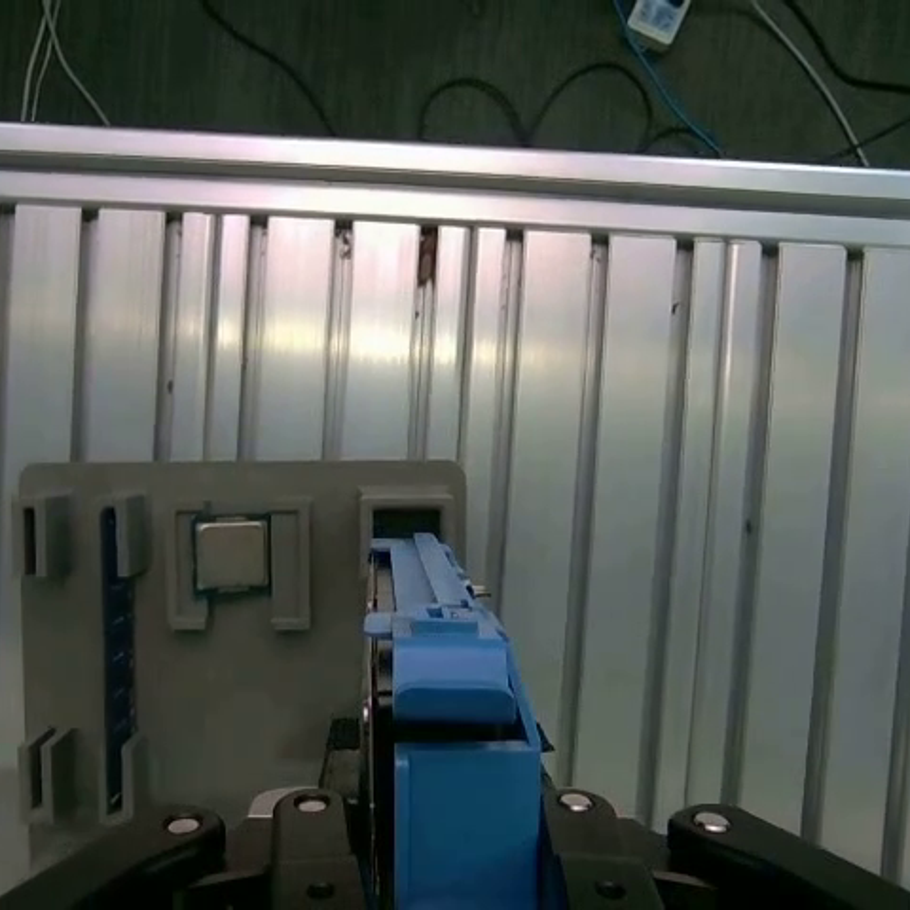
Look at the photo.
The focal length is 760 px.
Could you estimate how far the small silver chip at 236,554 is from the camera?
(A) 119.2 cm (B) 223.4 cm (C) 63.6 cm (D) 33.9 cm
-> (D)
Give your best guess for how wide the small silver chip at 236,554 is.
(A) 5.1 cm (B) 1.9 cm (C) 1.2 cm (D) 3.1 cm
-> (D)
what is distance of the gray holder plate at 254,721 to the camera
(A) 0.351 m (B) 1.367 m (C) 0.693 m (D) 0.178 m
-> (A)
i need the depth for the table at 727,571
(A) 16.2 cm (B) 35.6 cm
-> (B)
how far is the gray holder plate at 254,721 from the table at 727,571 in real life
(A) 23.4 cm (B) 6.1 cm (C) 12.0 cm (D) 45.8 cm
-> (A)
